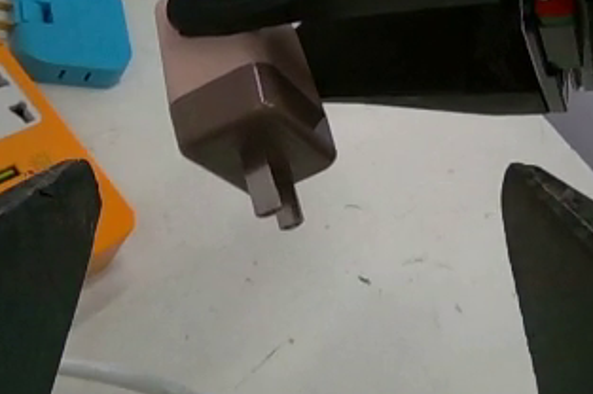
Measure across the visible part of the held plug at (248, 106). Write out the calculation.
True size: about 3.6 cm
Opposite edges: (174, 129), (316, 86)
Size in pixels = sqrt((316 - 174)^2 + (129 - 86)^2) = 148 px
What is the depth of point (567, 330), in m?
0.109
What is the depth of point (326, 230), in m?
0.405
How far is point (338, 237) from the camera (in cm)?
40.5
